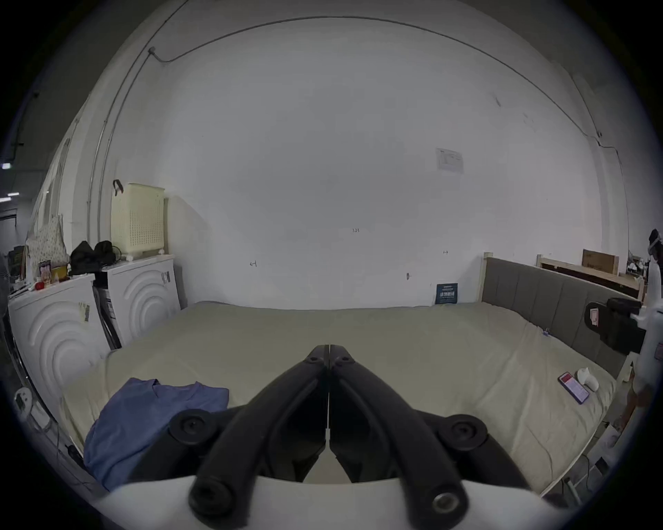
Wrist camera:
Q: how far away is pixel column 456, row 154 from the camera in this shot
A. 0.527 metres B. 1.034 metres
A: B. 1.034 metres
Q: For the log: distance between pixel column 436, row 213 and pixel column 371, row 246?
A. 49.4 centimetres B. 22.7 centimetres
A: A. 49.4 centimetres
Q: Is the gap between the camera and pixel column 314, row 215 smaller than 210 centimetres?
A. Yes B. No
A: A. Yes
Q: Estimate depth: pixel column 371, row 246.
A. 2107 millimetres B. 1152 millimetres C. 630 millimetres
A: B. 1152 millimetres
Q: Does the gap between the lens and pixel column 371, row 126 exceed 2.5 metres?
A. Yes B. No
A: B. No
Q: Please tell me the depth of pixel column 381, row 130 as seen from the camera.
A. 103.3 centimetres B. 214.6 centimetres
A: A. 103.3 centimetres
